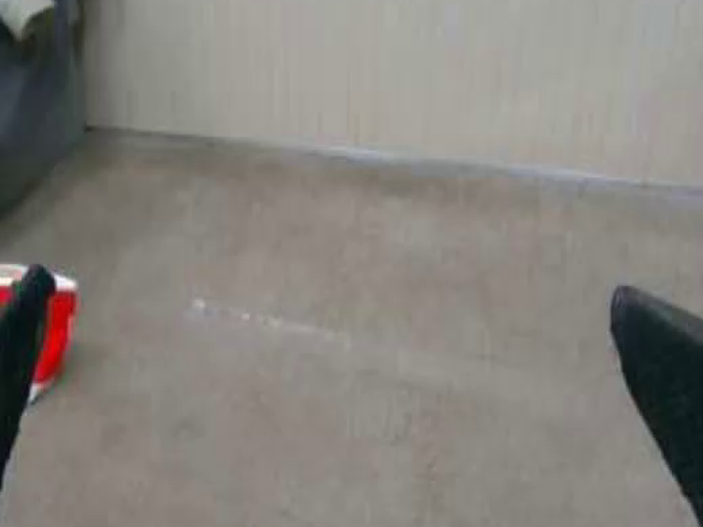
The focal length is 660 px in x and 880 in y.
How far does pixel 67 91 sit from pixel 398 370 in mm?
743

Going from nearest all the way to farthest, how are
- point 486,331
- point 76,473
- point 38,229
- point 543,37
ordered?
point 76,473, point 486,331, point 38,229, point 543,37

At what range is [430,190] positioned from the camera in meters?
1.095

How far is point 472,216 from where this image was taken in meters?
1.036

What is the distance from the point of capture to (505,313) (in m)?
0.850

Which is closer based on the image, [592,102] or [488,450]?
[488,450]

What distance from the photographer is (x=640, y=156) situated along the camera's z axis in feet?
3.627

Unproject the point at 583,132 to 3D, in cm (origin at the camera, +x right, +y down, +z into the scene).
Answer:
(36.6, -15.4, 110.7)

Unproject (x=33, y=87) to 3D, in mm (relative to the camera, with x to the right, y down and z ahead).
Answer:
(-490, -204, 988)

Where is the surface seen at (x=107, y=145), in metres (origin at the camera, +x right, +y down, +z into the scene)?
(-0.457, -0.165, 1.215)

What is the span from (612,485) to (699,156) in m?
0.598

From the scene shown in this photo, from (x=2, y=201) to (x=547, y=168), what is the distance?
2.899 feet

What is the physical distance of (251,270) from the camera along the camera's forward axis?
909mm

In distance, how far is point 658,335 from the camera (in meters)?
0.117

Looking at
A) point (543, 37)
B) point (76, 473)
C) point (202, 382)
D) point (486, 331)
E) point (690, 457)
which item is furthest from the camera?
point (543, 37)

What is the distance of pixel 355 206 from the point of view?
1.051 metres

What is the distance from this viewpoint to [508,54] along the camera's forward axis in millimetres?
1087

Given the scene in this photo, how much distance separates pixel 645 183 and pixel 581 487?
59.5 cm

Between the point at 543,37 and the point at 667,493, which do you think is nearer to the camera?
the point at 667,493

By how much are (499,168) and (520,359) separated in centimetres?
42.2

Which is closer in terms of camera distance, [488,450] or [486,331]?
[488,450]

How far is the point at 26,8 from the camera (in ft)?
3.044

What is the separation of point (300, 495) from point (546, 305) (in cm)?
40.4
